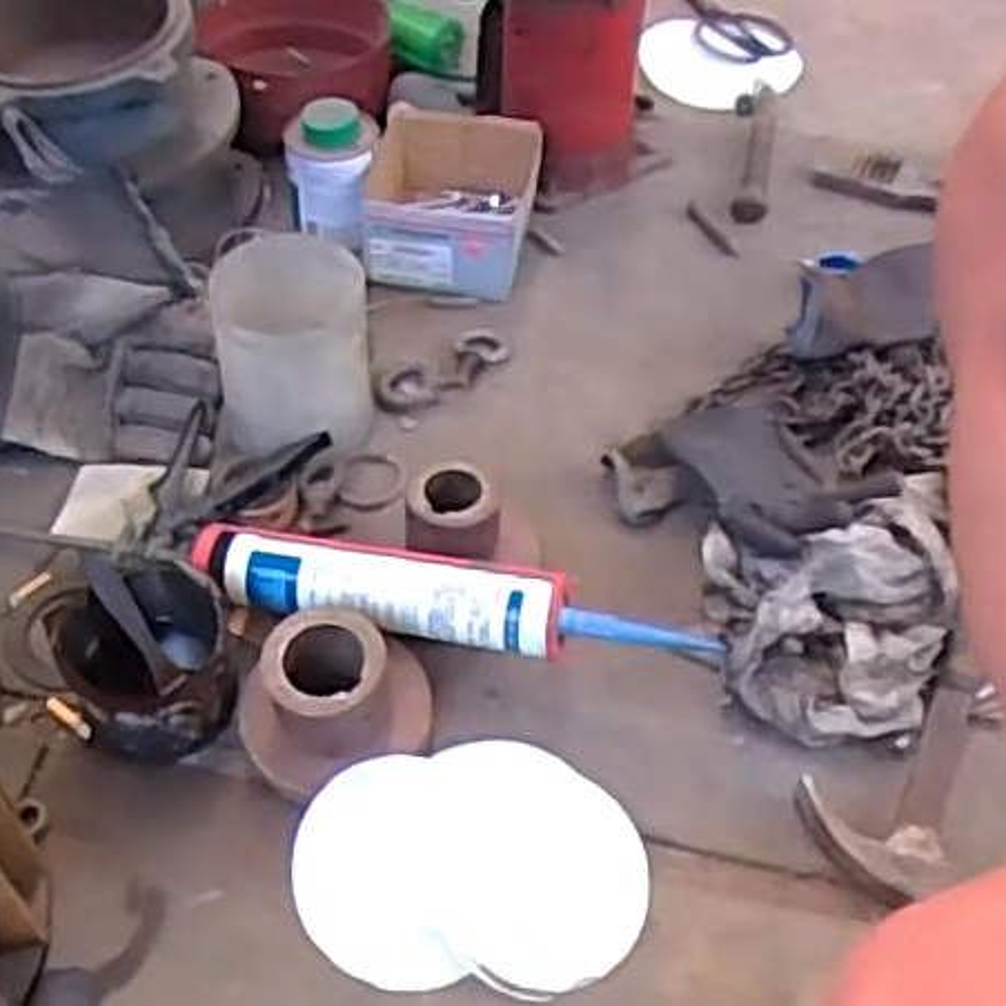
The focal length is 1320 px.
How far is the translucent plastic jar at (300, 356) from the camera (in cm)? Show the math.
Edges: (289, 232), (289, 445)
Actual size: about 16.1 cm
Apparent size = 445 - 232 = 213 px
Distance = focal length * actual size / apparent size = 1320 * 16.1 / 213 = 99.8 cm
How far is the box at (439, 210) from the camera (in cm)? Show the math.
Edges: (462, 114), (434, 293)
Actual size: about 16.0 cm
Apparent size = sqrt((462 - 434)^2 + (293 - 114)^2) = 181 px
Distance = focal length * actual size / apparent size = 1320 * 16.0 / 181 = 116.7 cm
